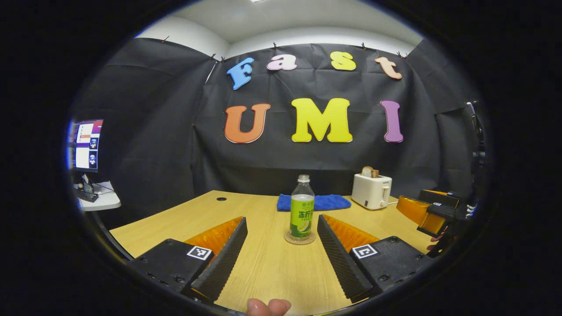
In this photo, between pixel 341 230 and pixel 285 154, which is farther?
pixel 285 154

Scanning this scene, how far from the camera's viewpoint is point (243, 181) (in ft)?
2.418

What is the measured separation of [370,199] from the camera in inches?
17.94

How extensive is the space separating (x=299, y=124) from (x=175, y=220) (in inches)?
29.16

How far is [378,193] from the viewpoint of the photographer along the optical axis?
0.438 m

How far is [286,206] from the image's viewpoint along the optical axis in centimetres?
53.8

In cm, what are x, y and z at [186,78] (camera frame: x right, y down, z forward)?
(-71.9, -71.8, 71.7)

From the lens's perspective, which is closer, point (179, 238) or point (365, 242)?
point (365, 242)

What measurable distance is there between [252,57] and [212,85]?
458 millimetres

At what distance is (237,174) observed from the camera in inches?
29.18

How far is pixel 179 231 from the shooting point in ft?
0.910

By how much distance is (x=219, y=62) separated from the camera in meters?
0.968

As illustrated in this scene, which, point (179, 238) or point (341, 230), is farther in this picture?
point (179, 238)

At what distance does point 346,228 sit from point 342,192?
0.650m

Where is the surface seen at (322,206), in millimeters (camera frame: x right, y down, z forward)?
(172, 211, 526)

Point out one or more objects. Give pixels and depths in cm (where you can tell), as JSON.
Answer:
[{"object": "water bottle", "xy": [302, 213]}, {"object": "round coaster", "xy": [300, 240], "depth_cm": 29.7}]

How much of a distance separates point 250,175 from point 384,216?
66.8 centimetres

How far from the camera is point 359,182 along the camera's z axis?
0.558 metres
